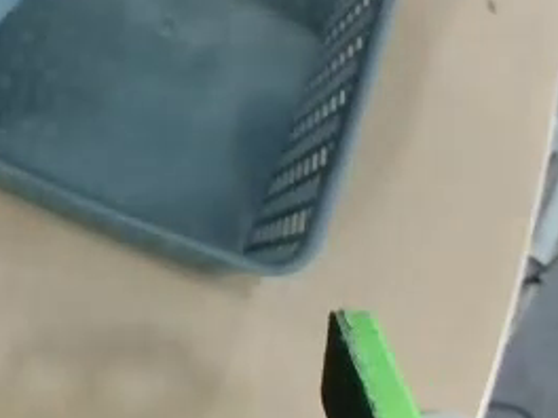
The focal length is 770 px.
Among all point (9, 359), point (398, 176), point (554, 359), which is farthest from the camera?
point (554, 359)

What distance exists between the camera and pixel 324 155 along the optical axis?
40.1 cm

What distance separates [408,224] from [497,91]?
130 millimetres

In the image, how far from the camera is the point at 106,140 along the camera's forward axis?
0.47 m

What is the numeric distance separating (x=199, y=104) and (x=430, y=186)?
0.556 ft

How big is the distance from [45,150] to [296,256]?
0.19 m

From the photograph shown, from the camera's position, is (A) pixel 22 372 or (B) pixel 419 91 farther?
(B) pixel 419 91

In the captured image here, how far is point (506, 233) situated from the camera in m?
0.54

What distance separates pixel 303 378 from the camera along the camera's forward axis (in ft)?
1.59

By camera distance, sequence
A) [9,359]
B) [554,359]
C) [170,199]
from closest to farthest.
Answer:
1. [9,359]
2. [170,199]
3. [554,359]

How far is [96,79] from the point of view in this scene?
47.5 centimetres

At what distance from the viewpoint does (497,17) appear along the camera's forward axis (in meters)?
0.57

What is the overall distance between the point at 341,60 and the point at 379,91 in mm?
103

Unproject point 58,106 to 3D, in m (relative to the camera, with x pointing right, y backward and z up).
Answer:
(-0.137, -0.466, 0.064)

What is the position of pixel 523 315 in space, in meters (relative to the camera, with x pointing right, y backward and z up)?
(0.506, -1.526, -0.218)

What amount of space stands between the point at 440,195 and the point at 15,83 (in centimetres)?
29.6

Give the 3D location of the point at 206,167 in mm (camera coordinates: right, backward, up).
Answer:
(-46, -485, 26)

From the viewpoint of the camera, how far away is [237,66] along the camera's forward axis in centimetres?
50.3

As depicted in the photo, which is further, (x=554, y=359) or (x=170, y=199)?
(x=554, y=359)

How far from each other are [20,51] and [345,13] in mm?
209

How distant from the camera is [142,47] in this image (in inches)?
19.19

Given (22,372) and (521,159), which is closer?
(22,372)

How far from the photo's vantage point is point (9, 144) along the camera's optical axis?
1.487ft
